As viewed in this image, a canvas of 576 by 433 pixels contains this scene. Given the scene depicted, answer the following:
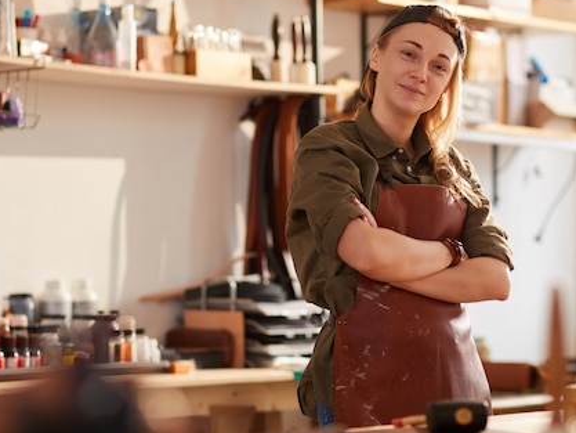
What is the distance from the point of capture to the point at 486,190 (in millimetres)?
5578

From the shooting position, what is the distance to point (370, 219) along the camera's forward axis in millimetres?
2735

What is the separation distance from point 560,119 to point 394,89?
280 centimetres

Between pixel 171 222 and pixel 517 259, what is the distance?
1.71m

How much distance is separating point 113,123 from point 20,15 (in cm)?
48

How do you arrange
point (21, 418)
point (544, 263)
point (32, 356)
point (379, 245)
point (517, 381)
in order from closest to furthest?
point (21, 418) < point (379, 245) < point (32, 356) < point (517, 381) < point (544, 263)

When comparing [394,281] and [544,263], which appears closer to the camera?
[394,281]

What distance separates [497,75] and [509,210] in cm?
68

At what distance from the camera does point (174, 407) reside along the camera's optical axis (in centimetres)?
392

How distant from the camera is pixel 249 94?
4.69 m

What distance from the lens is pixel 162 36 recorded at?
433 cm

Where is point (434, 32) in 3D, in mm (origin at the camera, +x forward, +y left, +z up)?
(2898, -302, 380)

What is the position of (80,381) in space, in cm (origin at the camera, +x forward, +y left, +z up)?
(113, 17, -13)

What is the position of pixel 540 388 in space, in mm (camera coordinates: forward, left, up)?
(4685, -847, -574)

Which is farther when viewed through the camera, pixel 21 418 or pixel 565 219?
pixel 565 219

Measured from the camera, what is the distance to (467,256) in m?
2.92

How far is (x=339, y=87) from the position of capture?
15.4ft

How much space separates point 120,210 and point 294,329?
684 millimetres

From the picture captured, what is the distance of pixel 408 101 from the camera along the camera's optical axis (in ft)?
9.44

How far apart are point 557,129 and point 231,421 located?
2.13m

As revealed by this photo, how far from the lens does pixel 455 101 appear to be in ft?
9.81

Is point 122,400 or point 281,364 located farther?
point 281,364

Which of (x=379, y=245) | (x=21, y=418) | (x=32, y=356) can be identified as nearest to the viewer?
(x=21, y=418)
